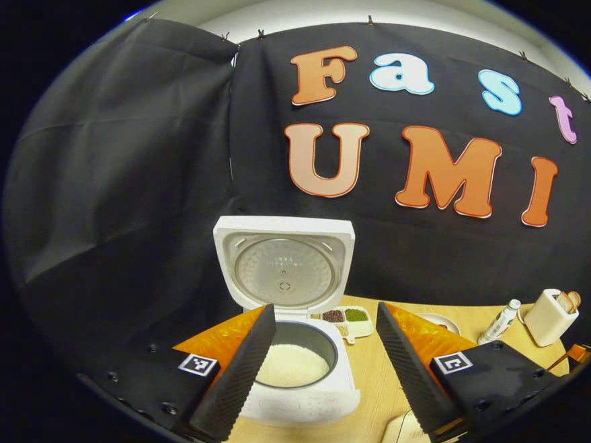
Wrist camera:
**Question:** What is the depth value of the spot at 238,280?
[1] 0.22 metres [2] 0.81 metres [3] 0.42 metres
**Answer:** [3]

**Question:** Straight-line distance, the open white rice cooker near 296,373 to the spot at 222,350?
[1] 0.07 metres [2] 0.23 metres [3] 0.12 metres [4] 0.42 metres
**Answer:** [4]

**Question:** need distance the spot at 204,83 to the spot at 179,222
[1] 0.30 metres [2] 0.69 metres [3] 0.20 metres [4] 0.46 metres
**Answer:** [2]

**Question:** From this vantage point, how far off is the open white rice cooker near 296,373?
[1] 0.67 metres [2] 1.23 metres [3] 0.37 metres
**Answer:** [3]

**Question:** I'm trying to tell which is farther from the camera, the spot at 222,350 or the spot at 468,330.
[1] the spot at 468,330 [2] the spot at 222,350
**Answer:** [1]

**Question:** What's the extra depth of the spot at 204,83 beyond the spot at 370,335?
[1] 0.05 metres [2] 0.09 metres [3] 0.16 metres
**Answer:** [3]

